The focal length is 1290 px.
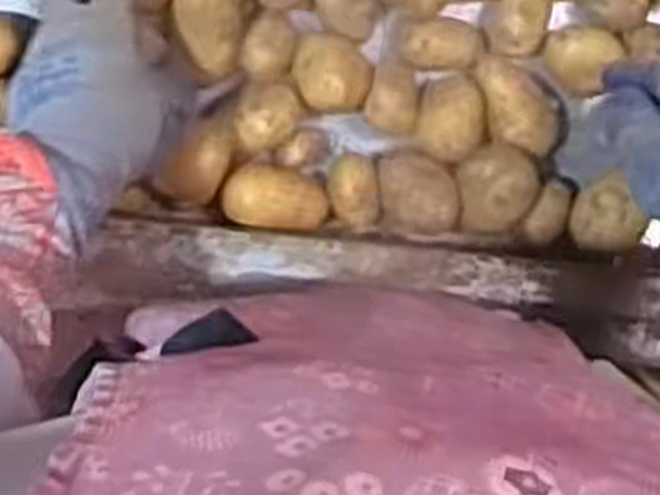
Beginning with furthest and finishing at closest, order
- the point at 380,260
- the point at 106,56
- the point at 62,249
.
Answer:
1. the point at 380,260
2. the point at 106,56
3. the point at 62,249

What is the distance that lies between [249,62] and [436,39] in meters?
0.104

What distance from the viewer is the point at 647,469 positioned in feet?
1.202

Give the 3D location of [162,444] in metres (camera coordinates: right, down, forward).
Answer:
(-0.042, 0.049, 0.323)

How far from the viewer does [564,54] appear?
2.360ft

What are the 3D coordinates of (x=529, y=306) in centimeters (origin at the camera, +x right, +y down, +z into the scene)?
(10.6, 3.1, 69.3)

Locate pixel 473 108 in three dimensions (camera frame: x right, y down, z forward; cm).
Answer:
(7.9, -7.6, 70.9)

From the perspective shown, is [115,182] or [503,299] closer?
[115,182]

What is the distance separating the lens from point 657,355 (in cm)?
71.0

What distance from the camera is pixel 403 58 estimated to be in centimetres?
71.5

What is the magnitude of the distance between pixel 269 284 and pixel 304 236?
1.25 inches

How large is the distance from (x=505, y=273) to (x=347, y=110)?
0.122 meters

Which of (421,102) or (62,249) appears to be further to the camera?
(421,102)

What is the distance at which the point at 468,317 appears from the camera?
60.5 centimetres

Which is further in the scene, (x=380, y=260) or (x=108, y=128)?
(x=380, y=260)

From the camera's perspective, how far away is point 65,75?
0.604 m

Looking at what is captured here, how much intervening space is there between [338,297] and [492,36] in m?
0.202

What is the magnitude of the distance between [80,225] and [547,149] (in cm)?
28.5

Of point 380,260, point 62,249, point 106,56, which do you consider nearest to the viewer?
point 62,249

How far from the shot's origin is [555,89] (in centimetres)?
74.2

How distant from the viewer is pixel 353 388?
35.9 cm

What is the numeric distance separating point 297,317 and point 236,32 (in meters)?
0.177

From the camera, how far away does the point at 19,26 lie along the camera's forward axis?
0.653 meters
